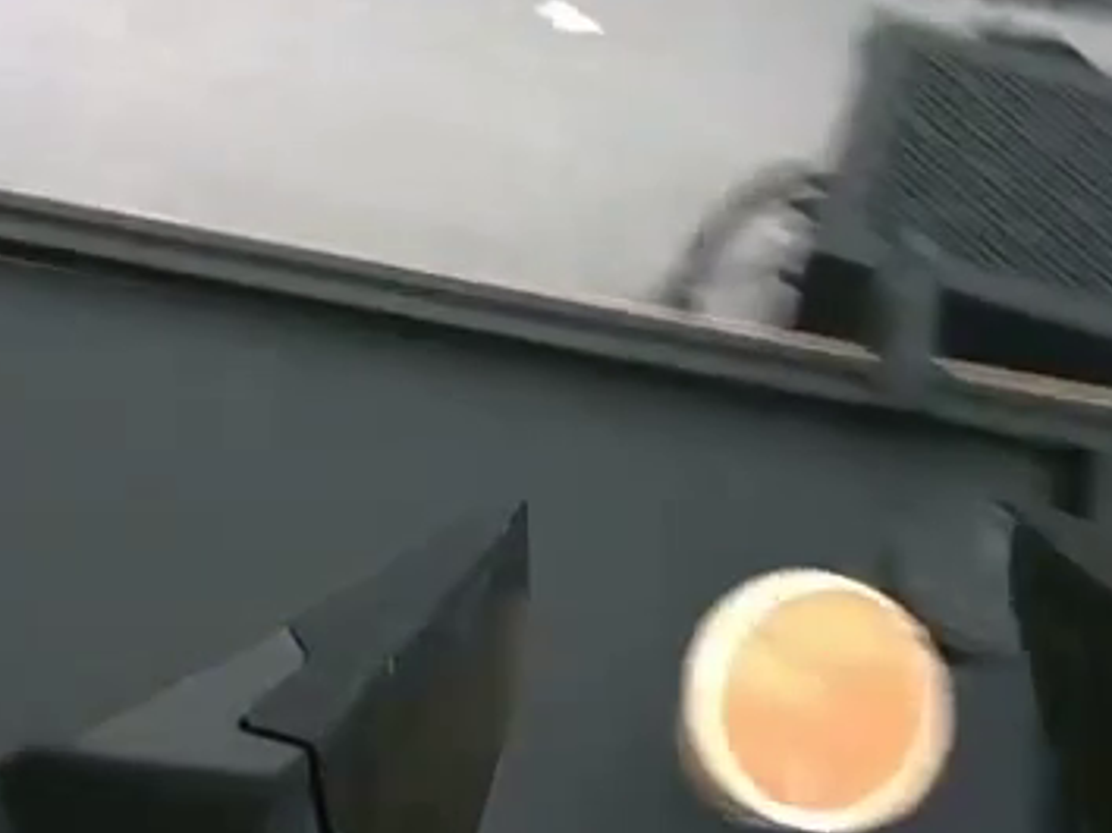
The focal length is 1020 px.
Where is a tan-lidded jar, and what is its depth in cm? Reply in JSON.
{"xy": [815, 686], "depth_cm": 23.8}
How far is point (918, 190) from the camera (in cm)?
75.8
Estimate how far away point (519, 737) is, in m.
0.333
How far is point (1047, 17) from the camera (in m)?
1.579
